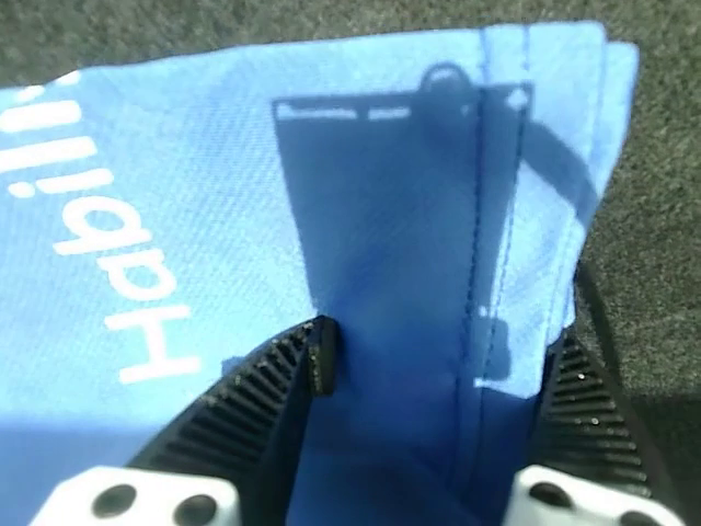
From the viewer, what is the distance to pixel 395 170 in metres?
0.11

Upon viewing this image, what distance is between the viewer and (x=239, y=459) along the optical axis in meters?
0.09

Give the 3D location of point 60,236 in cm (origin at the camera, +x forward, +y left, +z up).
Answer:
(11.7, 7.1, 0.6)

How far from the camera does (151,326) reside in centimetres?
13.1

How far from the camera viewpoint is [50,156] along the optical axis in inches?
4.28

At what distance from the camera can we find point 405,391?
0.399 ft

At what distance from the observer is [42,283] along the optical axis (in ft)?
0.41

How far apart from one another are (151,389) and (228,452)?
0.06 metres

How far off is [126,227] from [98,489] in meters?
0.06

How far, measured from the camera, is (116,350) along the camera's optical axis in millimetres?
135

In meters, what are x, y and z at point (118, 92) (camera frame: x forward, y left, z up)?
(0.101, 0.050, 0.035)

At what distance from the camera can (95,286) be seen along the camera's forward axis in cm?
12.5

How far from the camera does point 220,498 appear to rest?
7.5cm

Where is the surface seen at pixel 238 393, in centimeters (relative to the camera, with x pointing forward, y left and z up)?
(9.9, 2.5, -2.6)
